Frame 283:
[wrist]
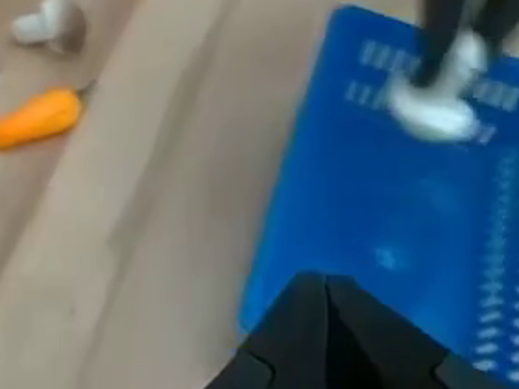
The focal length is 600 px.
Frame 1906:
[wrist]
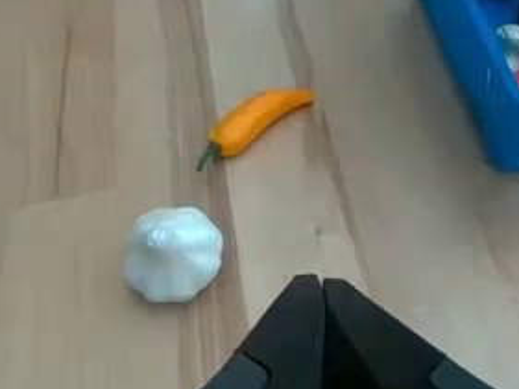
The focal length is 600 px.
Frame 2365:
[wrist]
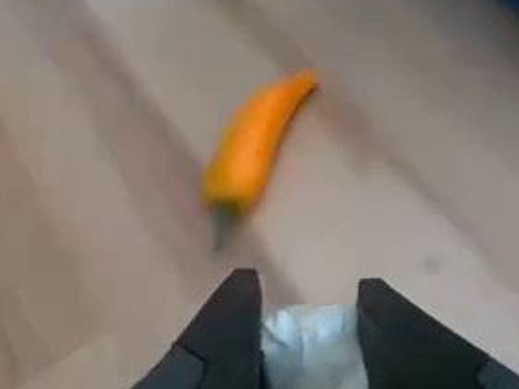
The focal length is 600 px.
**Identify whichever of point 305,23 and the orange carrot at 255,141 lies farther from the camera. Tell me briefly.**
Point 305,23 is further away.

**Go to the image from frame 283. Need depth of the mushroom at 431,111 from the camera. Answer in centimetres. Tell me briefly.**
Approximately 18.8 centimeters.

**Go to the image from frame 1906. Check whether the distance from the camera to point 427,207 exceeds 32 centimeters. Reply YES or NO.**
NO.

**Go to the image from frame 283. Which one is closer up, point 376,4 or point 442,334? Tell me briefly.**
Point 442,334 is closest.

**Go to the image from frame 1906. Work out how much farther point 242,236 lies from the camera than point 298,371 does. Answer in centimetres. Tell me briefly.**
About 16.8 centimeters.

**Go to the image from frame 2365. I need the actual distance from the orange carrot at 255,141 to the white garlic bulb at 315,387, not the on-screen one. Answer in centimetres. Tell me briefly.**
roughly 8.8 centimeters

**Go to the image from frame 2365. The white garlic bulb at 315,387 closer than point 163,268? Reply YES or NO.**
YES.

